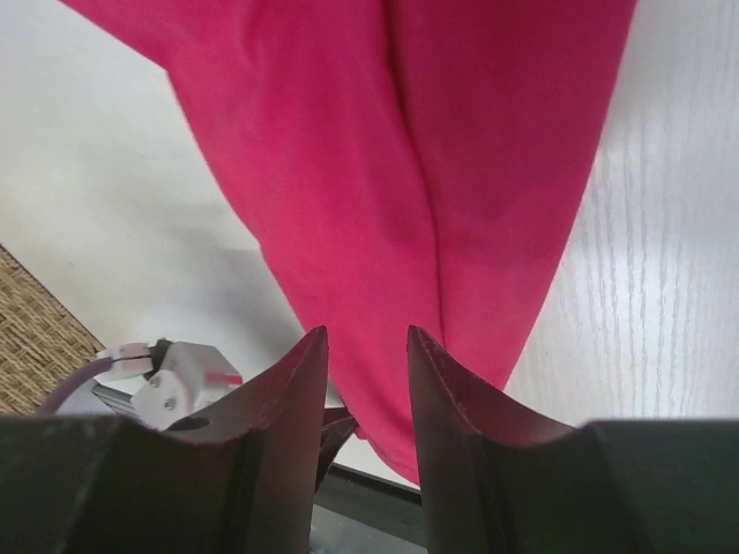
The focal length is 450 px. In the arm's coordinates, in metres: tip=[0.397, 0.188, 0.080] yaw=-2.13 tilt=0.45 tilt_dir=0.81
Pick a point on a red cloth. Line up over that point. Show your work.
Red cloth: at (398, 144)
Spot straight below the gripper: (407, 268)
Offset right in the picture ≈ -0.006 m
Offset up in the picture ≈ 0.049 m
Picture right, in the arm's axes = (cos(yaw), sin(yaw)) = (cos(-2.13), sin(-2.13)) = (-0.531, -0.848)
Picture up, in the arm's axes = (-sin(yaw), cos(yaw)) = (0.848, -0.531)
Move = offset right × picture right + offset up × picture up = -0.006 × (-0.531, -0.848) + 0.049 × (0.848, -0.531) = (0.045, -0.021) m
Goal = tip + move = (0.397, 0.188) + (0.045, -0.021) = (0.442, 0.167) m
Distance to move = √(0.045² + (-0.021)²) = 0.050 m
Lined up before the move (within 0.02 m)? 0.050 ≥ 0.02, so no
